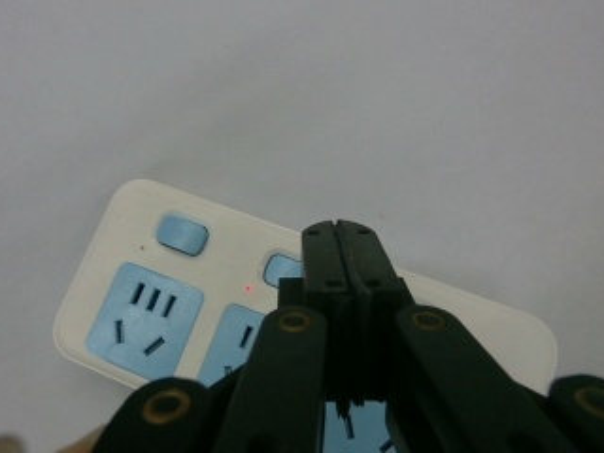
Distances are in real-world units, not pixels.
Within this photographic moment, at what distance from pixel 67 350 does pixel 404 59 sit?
18.5 cm

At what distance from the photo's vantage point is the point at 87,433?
0.538 ft

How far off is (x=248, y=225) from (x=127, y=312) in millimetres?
52

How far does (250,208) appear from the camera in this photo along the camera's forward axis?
0.180 m

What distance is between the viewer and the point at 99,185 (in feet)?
0.614

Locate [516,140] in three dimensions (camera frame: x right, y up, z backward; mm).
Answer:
(95, 38, -180)

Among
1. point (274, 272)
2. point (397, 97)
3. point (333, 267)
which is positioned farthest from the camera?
point (397, 97)

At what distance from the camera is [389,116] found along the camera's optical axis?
18.6 cm

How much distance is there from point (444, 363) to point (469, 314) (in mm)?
85

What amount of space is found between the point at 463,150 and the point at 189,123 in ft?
0.410

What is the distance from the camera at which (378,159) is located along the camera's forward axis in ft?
0.596

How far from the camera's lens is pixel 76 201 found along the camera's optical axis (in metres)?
0.186

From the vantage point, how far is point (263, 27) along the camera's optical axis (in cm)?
20.0

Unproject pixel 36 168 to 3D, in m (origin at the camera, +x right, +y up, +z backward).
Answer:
(-0.124, 0.027, -0.191)

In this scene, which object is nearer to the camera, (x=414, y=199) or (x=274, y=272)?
(x=274, y=272)

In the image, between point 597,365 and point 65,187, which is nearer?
point 597,365

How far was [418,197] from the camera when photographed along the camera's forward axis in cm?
17.7

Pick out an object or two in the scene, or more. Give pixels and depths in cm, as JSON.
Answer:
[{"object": "power strip", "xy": [129, 284], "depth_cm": 14.6}]
